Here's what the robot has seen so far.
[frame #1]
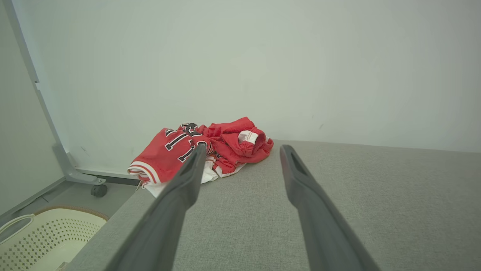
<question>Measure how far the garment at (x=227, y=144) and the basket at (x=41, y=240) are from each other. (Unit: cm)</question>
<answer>about 73.0 cm</answer>
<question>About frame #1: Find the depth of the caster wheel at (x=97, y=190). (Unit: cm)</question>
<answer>about 84.1 cm</answer>
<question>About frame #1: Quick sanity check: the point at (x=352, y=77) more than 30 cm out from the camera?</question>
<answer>yes</answer>
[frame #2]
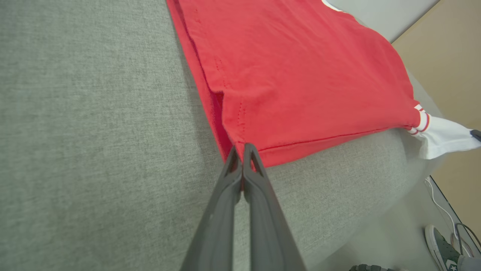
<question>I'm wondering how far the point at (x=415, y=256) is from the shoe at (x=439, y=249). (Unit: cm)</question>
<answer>about 11.9 cm</answer>
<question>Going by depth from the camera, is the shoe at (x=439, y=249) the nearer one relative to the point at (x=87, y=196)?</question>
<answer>no</answer>
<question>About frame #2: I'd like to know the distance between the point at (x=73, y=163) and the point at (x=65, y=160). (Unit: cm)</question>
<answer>about 0.4 cm</answer>
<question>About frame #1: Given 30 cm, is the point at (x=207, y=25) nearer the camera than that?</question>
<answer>no</answer>
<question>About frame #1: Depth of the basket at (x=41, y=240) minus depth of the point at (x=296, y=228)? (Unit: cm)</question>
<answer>about 30.2 cm</answer>
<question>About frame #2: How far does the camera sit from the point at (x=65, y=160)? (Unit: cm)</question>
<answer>about 8.4 cm</answer>
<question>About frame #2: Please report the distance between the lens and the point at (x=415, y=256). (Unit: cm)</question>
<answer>about 63.3 cm</answer>
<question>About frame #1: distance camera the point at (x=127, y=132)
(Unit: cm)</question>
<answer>about 78.4 cm</answer>
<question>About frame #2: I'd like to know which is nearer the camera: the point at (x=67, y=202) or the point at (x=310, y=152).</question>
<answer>the point at (x=67, y=202)</answer>
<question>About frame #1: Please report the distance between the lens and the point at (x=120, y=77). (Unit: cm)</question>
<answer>about 69.7 cm</answer>
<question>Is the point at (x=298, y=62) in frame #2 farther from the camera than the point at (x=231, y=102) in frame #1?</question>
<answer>no</answer>
